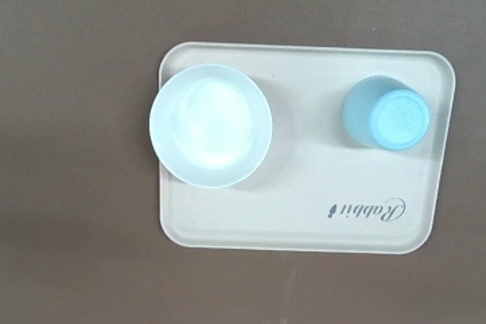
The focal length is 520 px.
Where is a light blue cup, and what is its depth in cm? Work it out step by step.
Position in the image: (387, 114)
Edge pixels: (370, 147), (402, 83)
Apparent size = √((402 − 370)² + (147 − 83)²) = 72 px
Real size ≈ 6.3 cm
Depth = focal length × real size / apparent size = 520 × 6.3 / 72 = 45.5 cm
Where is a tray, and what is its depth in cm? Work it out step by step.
Position in the image: (323, 194)
Edge pixels: (299, 251), (308, 48)
Apparent size = √((308 − 299)² + (251 − 48)²) = 203 px
Real size ≈ 22.2 cm
Depth = focal length × real size / apparent size = 520 × 22.2 / 203 = 56.9 cm
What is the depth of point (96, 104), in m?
0.559
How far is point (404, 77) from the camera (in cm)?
54.4
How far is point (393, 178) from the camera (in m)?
0.580
